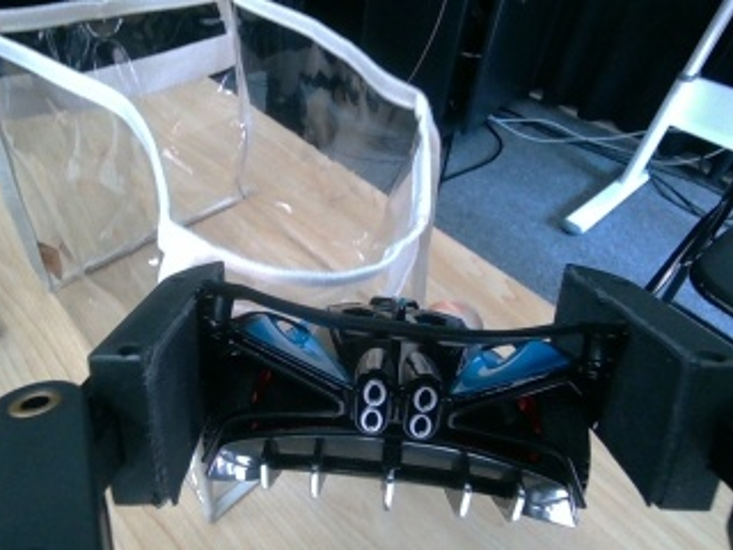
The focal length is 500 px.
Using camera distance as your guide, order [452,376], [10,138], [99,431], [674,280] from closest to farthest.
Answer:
1. [99,431]
2. [452,376]
3. [10,138]
4. [674,280]

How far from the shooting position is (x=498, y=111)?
76.51 inches

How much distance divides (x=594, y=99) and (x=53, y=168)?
1963 mm

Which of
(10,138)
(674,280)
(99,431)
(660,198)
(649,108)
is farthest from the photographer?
(649,108)

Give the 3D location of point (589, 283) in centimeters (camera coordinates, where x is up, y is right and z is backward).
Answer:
(-0.2, 4.2, -9.7)

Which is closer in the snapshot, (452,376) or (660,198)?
(452,376)

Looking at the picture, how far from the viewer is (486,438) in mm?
85

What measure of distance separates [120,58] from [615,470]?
446 millimetres

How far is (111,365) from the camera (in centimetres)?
6.6

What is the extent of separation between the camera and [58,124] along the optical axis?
318 mm

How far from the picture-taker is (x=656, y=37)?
1.69 m

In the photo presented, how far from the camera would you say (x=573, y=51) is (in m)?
1.85

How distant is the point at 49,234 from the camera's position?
1.165 ft

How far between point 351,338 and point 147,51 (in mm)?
359

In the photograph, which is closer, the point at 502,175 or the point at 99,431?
the point at 99,431

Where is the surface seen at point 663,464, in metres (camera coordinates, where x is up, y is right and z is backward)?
(-0.028, 0.044, -0.077)

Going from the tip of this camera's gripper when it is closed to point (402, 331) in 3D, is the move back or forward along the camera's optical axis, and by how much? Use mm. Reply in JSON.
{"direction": "back", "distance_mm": 27}

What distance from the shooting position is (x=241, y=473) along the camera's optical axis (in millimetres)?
86

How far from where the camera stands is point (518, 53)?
174.9 centimetres

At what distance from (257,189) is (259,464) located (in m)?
0.46

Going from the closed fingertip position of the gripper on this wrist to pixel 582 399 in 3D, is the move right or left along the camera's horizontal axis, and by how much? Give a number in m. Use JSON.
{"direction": "right", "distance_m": 0.036}

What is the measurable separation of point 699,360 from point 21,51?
0.978 ft

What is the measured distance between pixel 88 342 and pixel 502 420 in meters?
0.36

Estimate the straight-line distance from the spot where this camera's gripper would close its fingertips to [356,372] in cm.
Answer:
3.1

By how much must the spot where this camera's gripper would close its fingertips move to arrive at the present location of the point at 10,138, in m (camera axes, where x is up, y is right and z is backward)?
(0.092, -0.228, -0.188)

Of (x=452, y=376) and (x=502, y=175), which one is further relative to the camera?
(x=502, y=175)

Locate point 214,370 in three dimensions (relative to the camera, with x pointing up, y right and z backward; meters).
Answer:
(-0.018, -0.028, -0.091)
